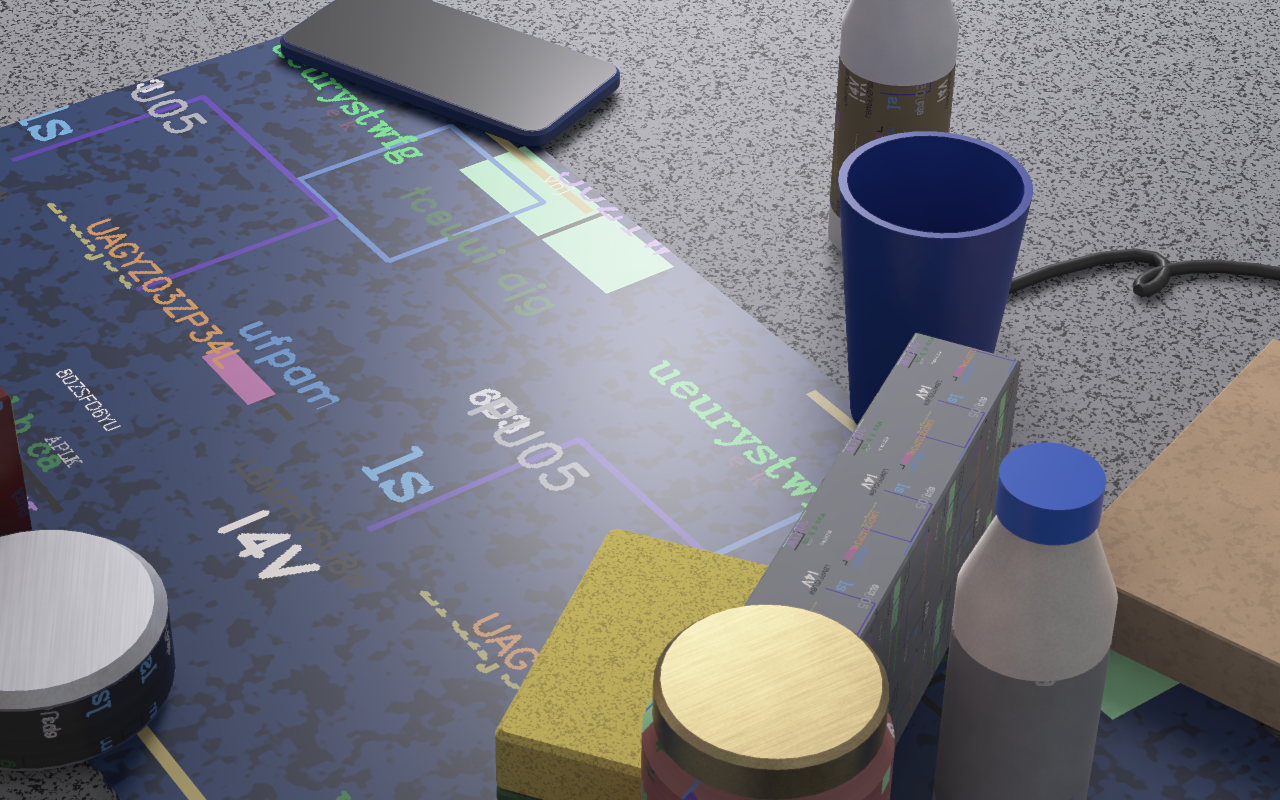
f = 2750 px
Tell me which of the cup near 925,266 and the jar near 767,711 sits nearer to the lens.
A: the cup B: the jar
B
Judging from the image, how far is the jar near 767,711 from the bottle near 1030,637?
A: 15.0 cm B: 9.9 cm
B
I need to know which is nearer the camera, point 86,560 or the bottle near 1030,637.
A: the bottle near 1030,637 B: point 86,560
A
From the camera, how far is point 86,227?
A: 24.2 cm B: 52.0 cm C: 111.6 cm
C
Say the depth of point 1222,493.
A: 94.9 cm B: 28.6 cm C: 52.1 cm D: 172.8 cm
A
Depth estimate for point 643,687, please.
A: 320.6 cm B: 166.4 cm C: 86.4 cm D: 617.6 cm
C
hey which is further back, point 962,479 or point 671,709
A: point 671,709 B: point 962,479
B
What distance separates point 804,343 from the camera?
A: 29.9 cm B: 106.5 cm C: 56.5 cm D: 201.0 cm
B
